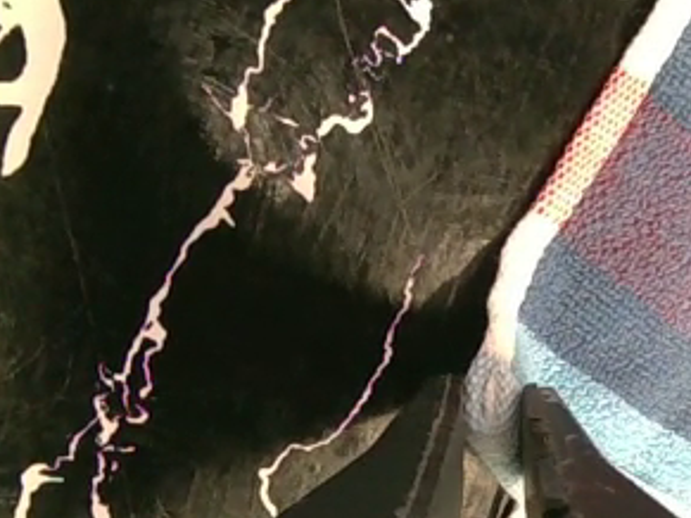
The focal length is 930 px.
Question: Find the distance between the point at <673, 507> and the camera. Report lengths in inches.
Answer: 6.7 in.

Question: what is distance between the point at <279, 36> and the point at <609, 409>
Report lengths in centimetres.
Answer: 8.4 cm.

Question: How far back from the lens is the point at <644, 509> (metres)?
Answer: 0.088 m.

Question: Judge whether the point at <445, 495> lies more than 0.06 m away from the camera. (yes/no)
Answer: Yes.

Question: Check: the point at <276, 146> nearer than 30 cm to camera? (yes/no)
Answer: Yes.

